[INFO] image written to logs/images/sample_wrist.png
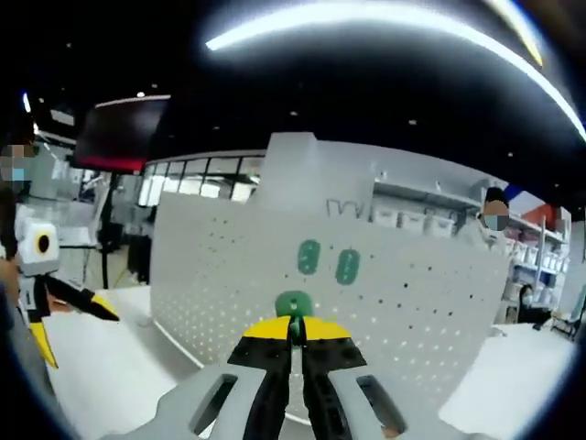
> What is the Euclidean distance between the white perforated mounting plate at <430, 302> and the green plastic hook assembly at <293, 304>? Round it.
The distance is about 0.18 m.
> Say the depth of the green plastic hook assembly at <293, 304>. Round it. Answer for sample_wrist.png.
Maybe 0.12 m.
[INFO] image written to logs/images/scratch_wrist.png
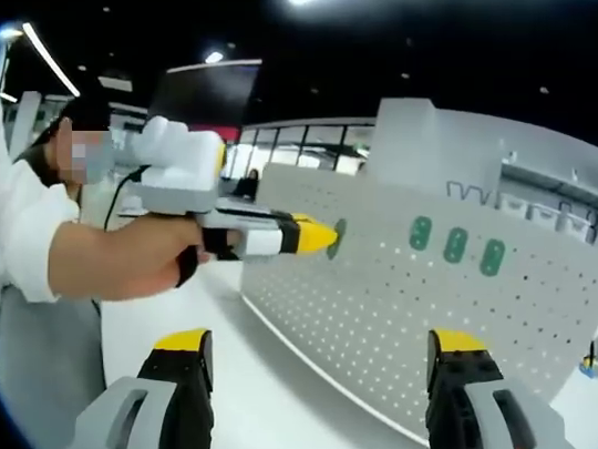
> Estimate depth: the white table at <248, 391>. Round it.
Close to 0.31 m.
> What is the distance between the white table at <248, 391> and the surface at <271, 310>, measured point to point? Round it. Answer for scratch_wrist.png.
About 0.22 m apart.
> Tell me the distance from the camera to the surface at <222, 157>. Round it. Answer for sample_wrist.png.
I'd estimate 4.05 m.
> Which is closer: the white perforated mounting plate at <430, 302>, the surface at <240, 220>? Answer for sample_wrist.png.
It looks like the white perforated mounting plate at <430, 302> is nearer.
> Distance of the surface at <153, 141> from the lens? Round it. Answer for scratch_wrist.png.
That's 0.14 m.
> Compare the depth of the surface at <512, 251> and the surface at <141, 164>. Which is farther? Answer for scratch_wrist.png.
The surface at <512, 251>.
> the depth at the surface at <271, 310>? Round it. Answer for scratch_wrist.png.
Approximately 0.51 m.
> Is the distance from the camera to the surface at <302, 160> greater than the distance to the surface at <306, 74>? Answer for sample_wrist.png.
Yes
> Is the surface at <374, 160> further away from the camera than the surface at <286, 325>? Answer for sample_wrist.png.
Yes
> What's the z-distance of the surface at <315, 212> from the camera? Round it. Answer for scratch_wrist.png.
Roughly 0.43 m from the viewpoint.
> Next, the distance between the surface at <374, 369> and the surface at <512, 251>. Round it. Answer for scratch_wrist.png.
Approximately 0.27 m.
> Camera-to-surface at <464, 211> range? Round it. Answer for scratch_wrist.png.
0.23 m or so.
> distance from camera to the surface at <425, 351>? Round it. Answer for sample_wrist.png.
I'd say 0.17 m.
